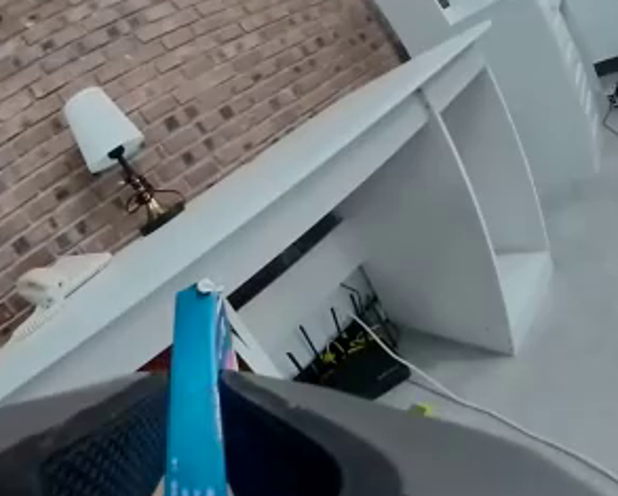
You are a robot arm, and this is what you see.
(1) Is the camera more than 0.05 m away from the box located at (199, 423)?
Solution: Yes
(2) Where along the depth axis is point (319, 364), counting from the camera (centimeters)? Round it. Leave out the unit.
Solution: 106
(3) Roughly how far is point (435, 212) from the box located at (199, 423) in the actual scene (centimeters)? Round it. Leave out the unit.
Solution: 73
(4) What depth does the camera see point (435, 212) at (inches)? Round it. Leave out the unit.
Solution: 29
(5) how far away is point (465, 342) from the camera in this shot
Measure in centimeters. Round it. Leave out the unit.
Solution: 95
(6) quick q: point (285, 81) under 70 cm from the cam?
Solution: No
